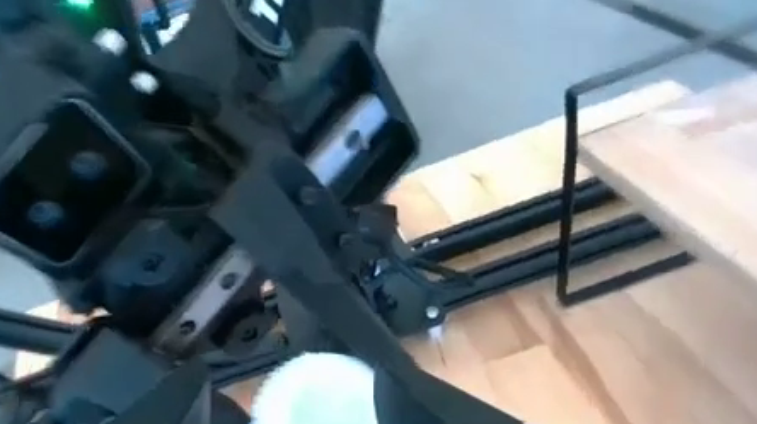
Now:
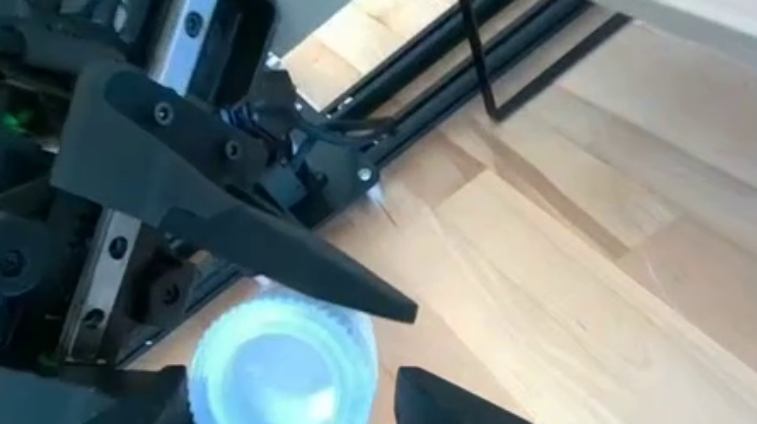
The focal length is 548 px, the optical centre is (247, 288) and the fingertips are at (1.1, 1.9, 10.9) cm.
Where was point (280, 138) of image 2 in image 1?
[369, 260]
